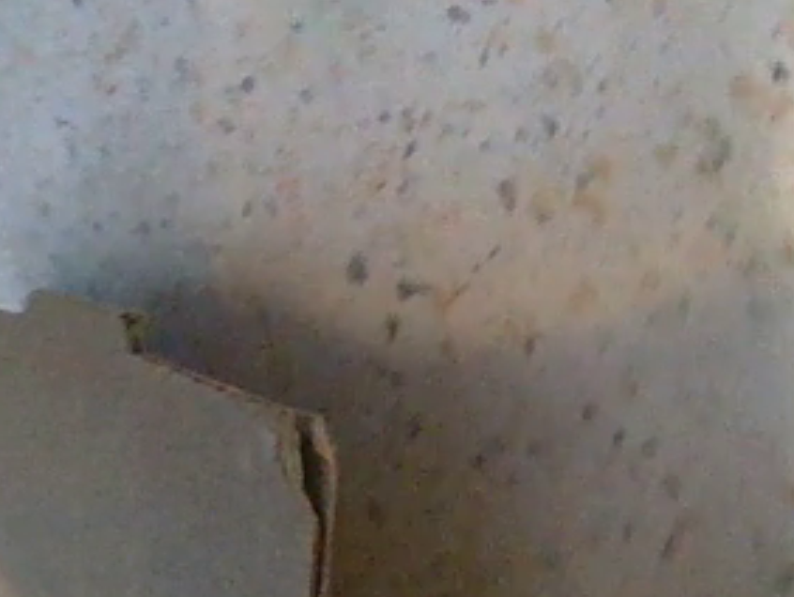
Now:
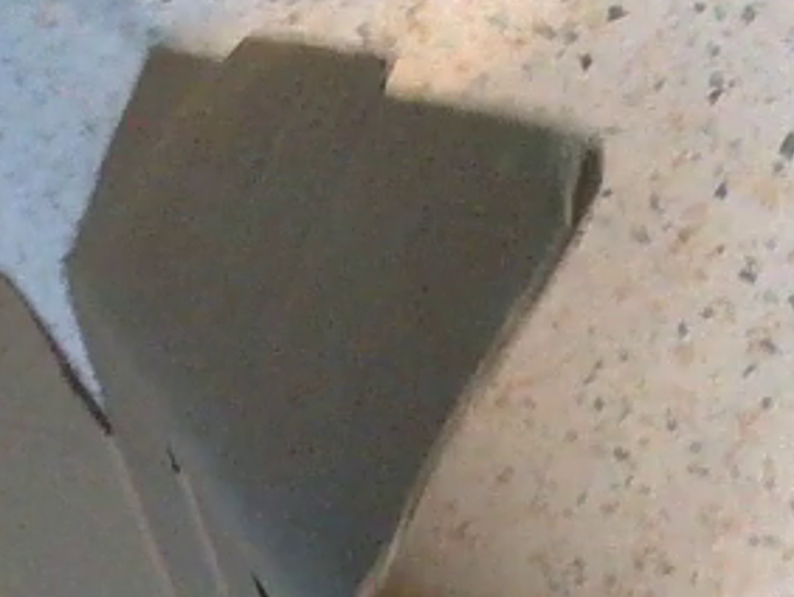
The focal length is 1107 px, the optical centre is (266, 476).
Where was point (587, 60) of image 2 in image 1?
out of view
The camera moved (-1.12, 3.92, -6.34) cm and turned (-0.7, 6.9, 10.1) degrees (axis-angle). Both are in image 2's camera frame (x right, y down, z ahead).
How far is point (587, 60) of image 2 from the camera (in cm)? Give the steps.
Match in image 1: out of view, so can't triangulate
Depth by eye ~ 16.6 cm
